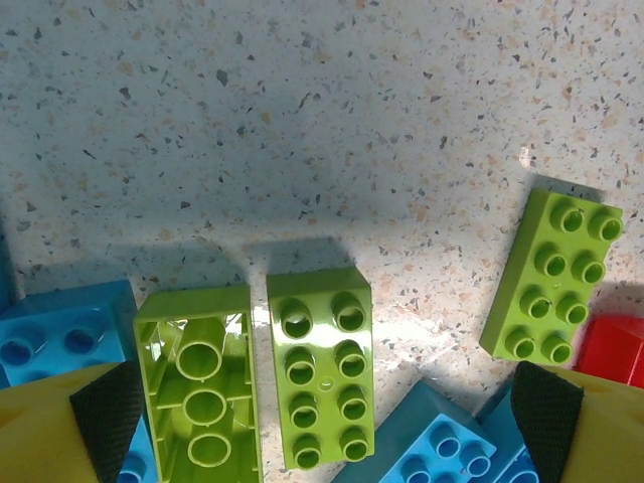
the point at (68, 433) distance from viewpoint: 6.9 centimeters.
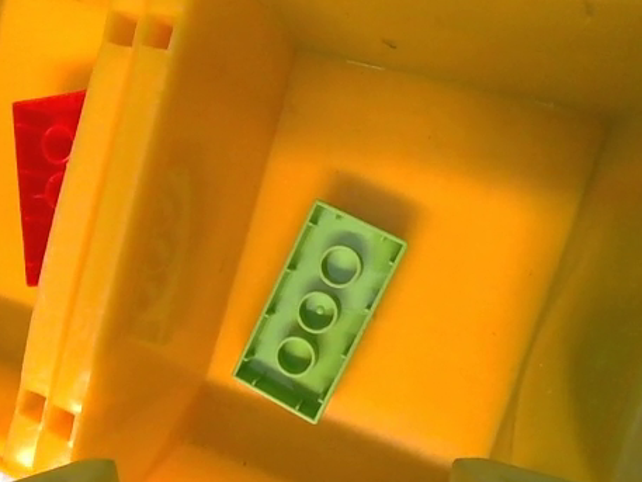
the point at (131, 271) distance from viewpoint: 12.2 centimeters.
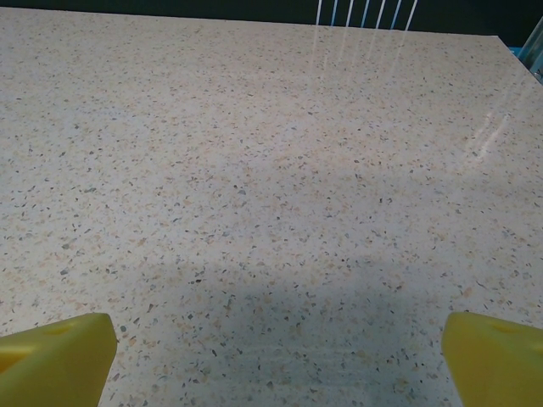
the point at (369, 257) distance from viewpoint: 19.8 centimeters.
